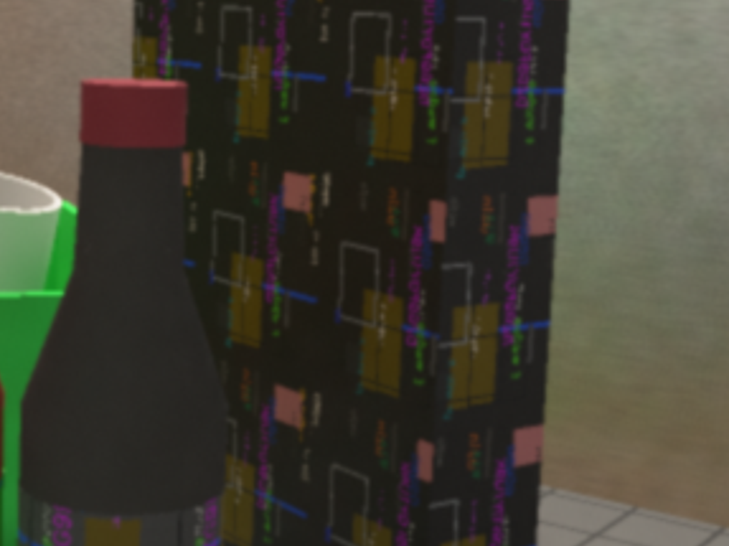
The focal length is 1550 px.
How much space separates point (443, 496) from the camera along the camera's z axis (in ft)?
1.67

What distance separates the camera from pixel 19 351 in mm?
684

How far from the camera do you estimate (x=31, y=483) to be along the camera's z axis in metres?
0.43

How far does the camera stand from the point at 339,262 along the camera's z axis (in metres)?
0.53

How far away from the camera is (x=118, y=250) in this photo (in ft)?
1.38

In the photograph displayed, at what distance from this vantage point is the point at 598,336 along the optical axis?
103.4 centimetres

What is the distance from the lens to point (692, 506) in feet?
3.33

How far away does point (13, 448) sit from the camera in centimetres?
69.1

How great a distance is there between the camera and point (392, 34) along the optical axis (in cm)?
50.1
